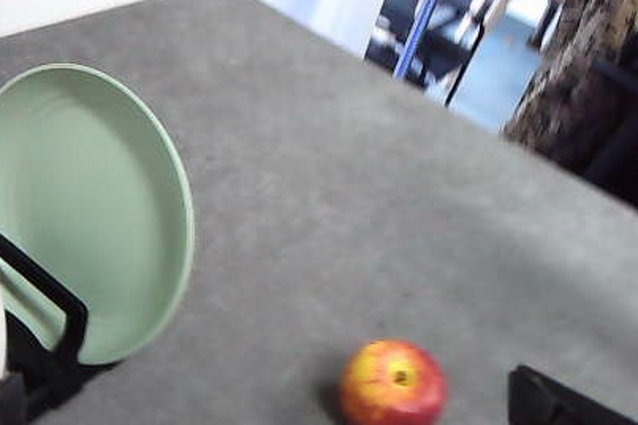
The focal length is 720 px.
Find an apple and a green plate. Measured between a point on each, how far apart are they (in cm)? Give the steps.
Apple: at (391, 382), depth: about 49.9 cm
Green plate: at (75, 172), depth: about 50.2 cm
Difference in the image plane: about 26.5 cm
Depth difference = 50.2 - 49.9 = 0.3 cm
Straight-line distance = sqrt(difference in the image plane^2 + depth difference^2) = sqrt(26.5^2 + 0.3^2) = 26.5 cm
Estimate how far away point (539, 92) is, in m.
1.626
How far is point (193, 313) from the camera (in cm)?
58.7
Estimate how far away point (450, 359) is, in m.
0.618
